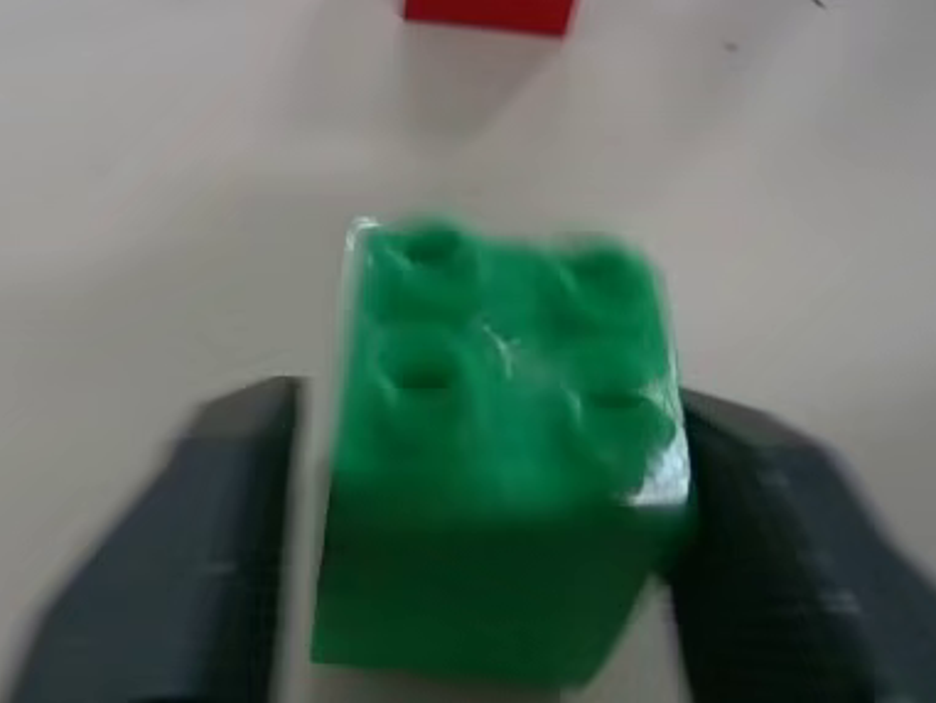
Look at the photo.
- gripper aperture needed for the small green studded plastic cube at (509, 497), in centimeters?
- 3.1 centimeters
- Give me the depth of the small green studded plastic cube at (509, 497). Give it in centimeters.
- 8.4 centimeters
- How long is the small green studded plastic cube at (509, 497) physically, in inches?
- 1.8 inches
